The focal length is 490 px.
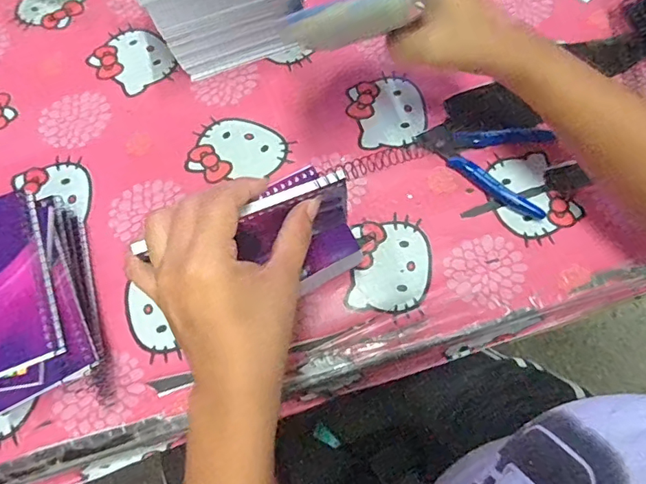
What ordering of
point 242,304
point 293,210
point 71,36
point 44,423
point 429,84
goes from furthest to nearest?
point 71,36
point 429,84
point 44,423
point 293,210
point 242,304

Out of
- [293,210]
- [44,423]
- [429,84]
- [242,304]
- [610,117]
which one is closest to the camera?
[242,304]

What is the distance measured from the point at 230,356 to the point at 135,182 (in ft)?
0.847

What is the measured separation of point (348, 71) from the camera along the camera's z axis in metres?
0.481

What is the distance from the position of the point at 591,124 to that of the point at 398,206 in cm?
16.4

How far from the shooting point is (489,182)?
0.416 m

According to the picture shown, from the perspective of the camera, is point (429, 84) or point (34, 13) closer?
point (429, 84)

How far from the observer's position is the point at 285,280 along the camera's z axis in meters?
0.280

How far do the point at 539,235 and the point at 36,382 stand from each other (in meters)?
0.395

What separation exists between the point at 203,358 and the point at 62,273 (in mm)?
183

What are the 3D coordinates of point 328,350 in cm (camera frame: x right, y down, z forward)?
(0.6, 8.3, 39.3)

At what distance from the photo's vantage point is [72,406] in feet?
1.295

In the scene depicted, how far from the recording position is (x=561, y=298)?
1.288 ft

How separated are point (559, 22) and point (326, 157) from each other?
0.953 ft

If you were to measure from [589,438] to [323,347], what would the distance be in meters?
0.213

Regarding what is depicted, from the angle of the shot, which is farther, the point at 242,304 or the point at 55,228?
the point at 55,228

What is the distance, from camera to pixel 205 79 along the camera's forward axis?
485mm

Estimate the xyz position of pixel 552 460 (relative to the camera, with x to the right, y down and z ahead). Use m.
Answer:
(0.101, 0.095, 0.218)

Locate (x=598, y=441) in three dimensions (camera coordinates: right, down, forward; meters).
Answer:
(0.117, 0.084, 0.209)

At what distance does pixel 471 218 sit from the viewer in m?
0.421

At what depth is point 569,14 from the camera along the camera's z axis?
0.489 meters

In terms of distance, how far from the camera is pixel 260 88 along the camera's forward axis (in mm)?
480

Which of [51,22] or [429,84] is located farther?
[51,22]
